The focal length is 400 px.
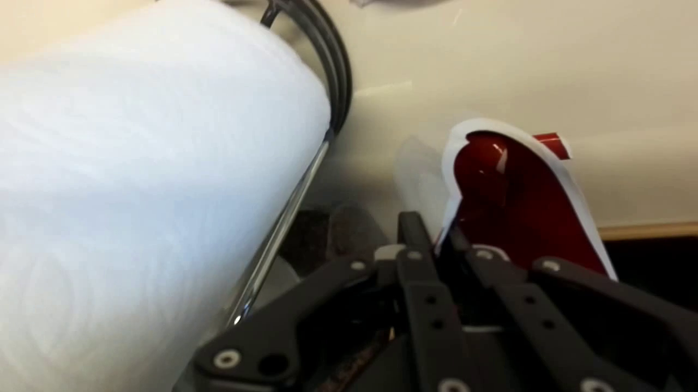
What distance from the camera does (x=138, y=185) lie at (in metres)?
0.137

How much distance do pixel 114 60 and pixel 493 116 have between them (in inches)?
9.77

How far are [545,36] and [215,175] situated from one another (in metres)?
0.229

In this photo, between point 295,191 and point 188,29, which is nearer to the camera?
point 188,29

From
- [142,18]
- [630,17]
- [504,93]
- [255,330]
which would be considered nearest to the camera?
[255,330]

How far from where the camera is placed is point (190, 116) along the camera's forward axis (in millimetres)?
168

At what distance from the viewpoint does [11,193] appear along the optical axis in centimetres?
11.1

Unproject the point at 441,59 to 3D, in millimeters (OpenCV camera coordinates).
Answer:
(64, -100, 287)

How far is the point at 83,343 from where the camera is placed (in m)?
0.110

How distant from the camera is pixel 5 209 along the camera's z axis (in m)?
0.108

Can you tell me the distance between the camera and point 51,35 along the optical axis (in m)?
0.345

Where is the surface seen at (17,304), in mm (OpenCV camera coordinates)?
(-85, 27, 101)

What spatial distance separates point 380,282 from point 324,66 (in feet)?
0.651

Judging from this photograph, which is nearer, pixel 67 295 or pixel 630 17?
pixel 67 295

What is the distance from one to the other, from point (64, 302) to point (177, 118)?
3.20 inches

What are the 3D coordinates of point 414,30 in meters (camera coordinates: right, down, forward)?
(0.043, -0.116, 0.279)

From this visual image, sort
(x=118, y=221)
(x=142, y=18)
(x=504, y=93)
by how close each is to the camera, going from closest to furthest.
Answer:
(x=118, y=221) → (x=142, y=18) → (x=504, y=93)

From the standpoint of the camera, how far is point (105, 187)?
0.422 ft

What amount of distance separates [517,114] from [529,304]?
0.776 ft

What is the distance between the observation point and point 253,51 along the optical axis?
0.224 meters

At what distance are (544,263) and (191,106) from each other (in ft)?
0.487

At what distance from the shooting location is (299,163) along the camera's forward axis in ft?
0.770
